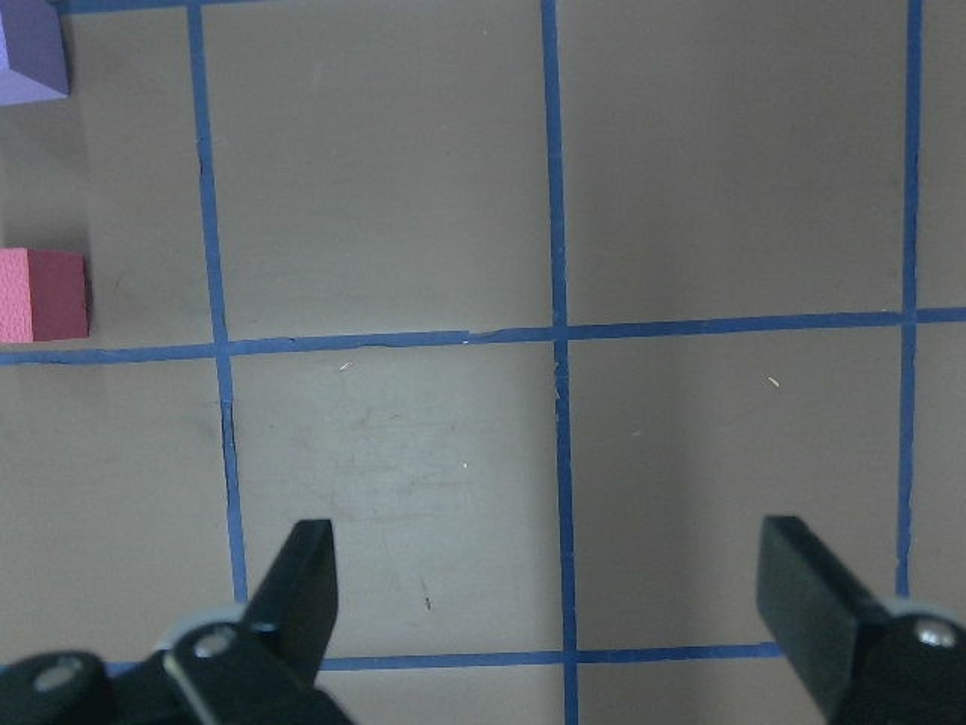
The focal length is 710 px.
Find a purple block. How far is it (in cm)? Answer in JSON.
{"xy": [30, 53], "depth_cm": 44.9}
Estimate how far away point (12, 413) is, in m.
0.51
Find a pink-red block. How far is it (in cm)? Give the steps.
Position in the image: (43, 296)
Edge pixels: (44, 249), (44, 340)
Size in pixels = 340 - 249 = 91 px
Real size ~ 5.9 cm
Depth = focal length * real size / size in pixels = 710 * 5.9 / 91 = 46.0 cm
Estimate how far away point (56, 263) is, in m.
0.47
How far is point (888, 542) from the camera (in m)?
0.51
